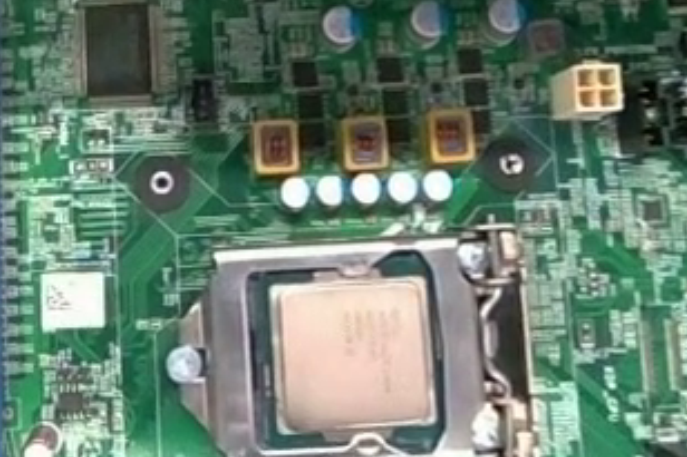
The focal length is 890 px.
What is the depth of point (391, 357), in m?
0.179
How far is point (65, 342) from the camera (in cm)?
18.4
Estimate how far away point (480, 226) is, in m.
0.187
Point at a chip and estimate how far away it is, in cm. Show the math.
Pixel: (119, 34)
Opposite edges: (118, 3), (118, 101)
Size in the image = 101 - 3 = 98 px
Real size ≈ 2.1 cm
Distance = focal length × real size / size in the image = 890 × 2.1 / 98 = 19.1 cm
